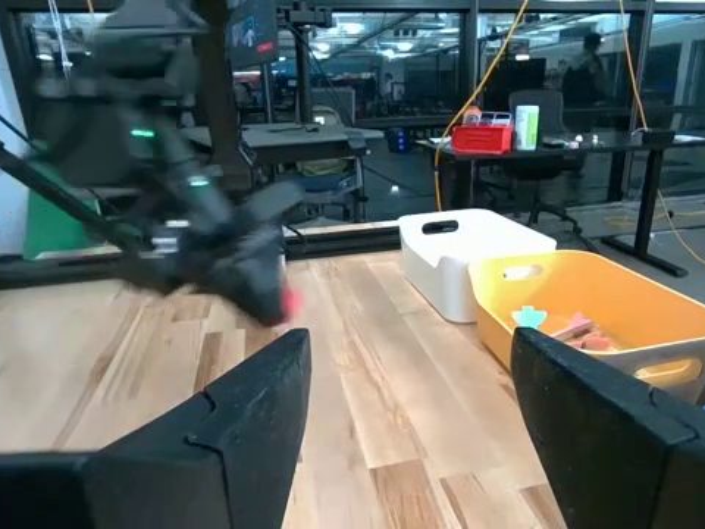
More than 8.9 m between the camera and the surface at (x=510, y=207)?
no
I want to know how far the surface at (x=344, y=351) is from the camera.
around 0.48 m
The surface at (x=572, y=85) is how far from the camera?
around 3.73 m
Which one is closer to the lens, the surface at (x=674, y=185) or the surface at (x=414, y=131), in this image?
the surface at (x=414, y=131)
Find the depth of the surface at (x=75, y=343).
around 0.53 m
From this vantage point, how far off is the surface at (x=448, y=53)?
around 3.59 m
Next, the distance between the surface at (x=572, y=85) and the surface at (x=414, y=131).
around 1.34 m
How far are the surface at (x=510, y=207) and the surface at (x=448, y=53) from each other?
around 1.29 m
